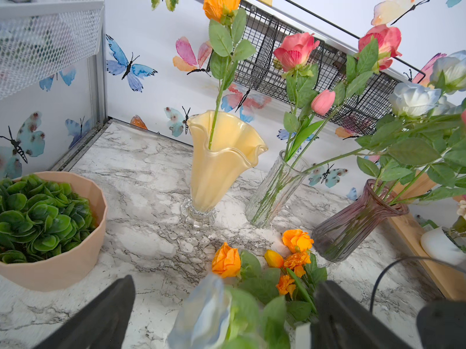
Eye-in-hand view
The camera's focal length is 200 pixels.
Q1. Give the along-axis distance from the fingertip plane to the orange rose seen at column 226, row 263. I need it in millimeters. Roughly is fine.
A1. 197 millimetres in the pointing direction.

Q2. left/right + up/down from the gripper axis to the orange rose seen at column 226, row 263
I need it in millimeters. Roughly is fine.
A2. The gripper should go 4 millimetres right and 212 millimetres down.

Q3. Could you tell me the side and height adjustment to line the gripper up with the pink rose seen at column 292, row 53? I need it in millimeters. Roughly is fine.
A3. Jog 130 millimetres right and 117 millimetres up.

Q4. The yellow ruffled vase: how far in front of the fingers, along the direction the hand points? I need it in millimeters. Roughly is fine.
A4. 231 millimetres ahead.

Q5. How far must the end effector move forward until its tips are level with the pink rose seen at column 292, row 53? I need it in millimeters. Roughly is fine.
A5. That'd be 369 millimetres.

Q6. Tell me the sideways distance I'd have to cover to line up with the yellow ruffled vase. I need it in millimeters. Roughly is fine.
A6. Probably 6 millimetres left.

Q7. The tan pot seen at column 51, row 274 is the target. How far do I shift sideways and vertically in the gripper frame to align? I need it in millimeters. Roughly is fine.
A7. The sideways and vertical offset from the gripper's axis to the tan pot seen at column 51, row 274 is 215 millimetres left and 122 millimetres down.

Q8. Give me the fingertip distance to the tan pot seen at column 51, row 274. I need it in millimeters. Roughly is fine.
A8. Approximately 269 millimetres.

